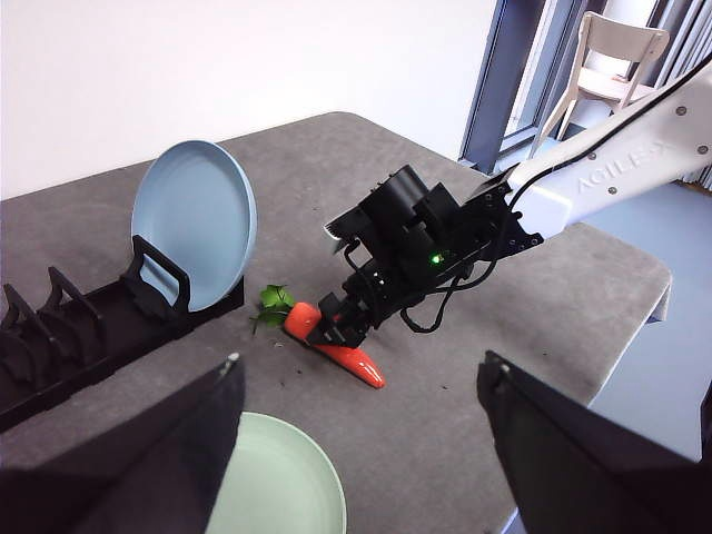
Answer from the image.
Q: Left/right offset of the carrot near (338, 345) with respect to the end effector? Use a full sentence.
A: Centering the tool tip on the carrot near (338, 345) calls for a sideways translation of 0.029 m left.
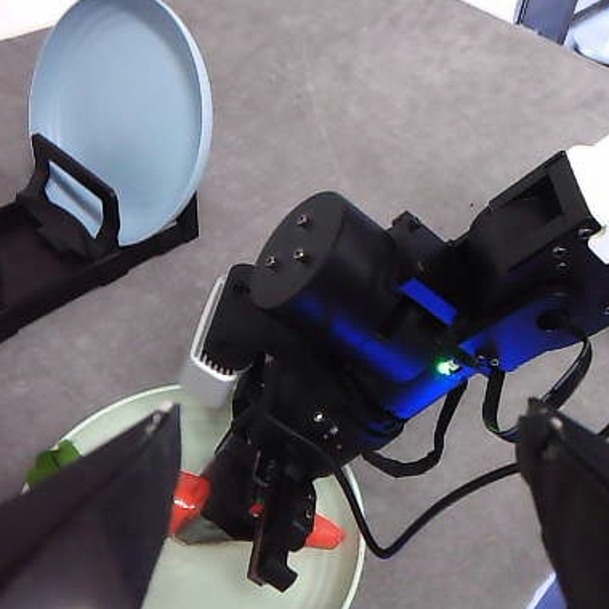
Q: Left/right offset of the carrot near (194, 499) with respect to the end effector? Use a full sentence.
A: Centering the tool tip on the carrot near (194, 499) calls for a sideways translation of 0.087 m left.
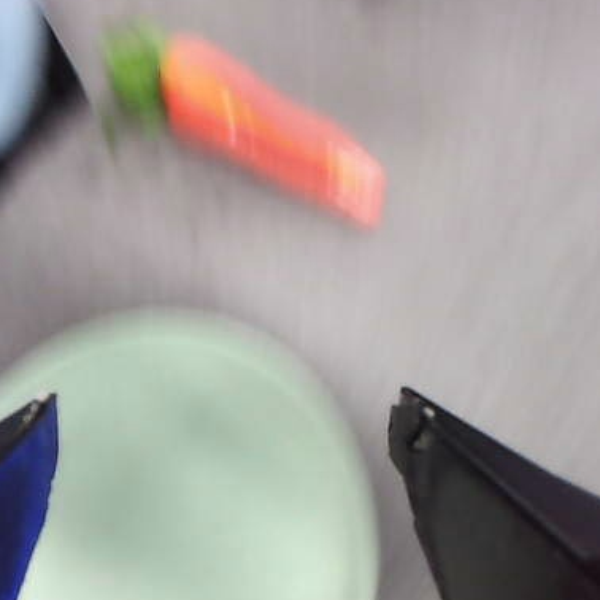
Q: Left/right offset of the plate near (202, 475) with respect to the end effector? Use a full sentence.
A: Centering the tool tip on the plate near (202, 475) calls for a sideways translation of 0.011 m left.
